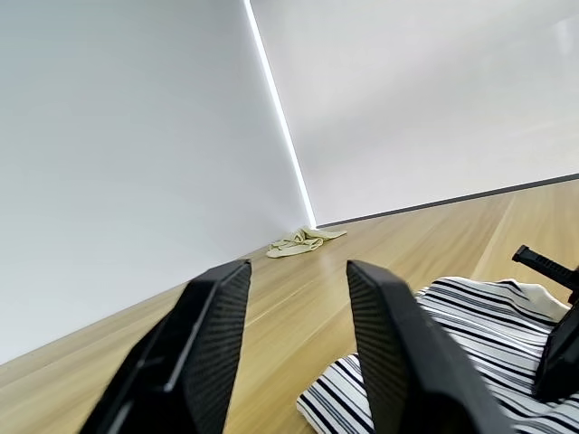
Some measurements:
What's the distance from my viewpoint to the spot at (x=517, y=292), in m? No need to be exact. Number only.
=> 0.23
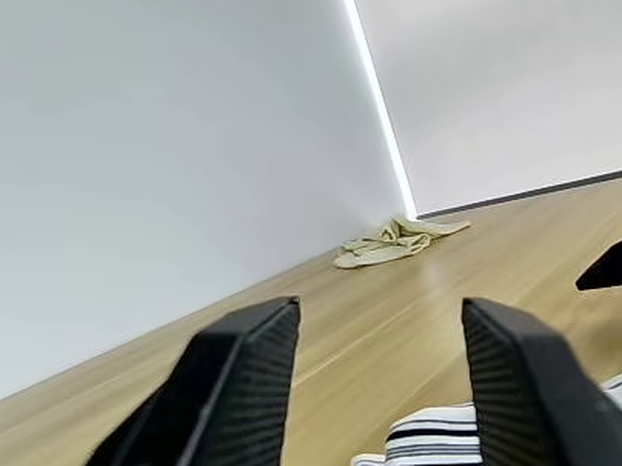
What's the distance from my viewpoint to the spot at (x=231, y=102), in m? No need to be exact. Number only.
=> 0.86
